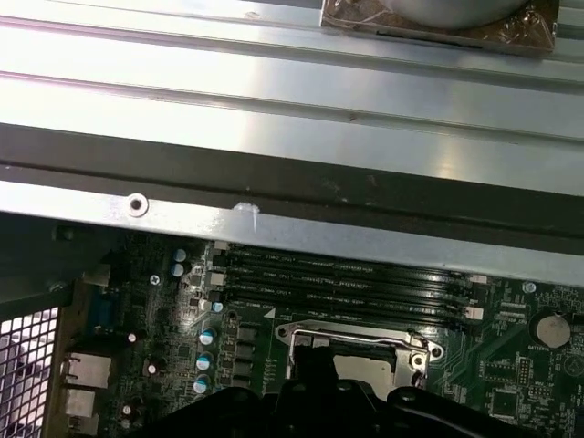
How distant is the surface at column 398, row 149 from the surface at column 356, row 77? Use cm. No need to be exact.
~6 centimetres
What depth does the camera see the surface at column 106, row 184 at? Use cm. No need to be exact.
8 centimetres.
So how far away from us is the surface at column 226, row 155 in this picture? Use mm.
Close to 75 millimetres.
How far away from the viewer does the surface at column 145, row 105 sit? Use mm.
The surface at column 145, row 105 sits about 253 millimetres away.
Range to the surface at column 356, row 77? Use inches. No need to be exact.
10 inches from the camera.
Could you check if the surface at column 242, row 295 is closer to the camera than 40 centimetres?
yes
